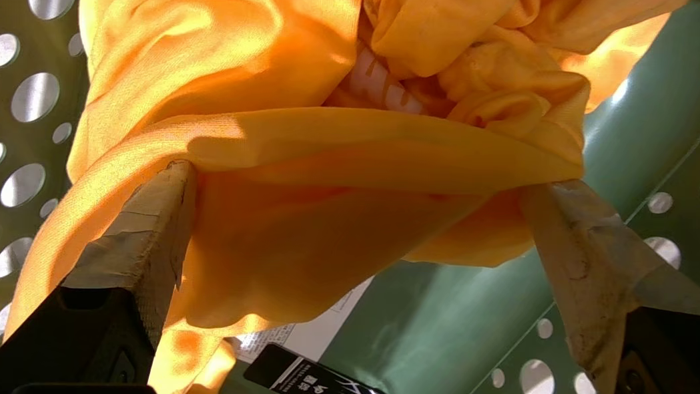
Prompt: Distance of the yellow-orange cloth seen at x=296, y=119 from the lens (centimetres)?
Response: 11.1 cm

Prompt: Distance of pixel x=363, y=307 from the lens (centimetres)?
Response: 24.0 cm

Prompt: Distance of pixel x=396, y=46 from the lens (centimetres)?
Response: 12.0 cm

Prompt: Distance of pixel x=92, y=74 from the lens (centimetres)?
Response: 14.5 cm

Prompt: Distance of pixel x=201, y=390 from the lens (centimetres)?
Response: 25.6 cm

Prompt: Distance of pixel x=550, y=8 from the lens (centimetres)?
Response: 12.2 cm

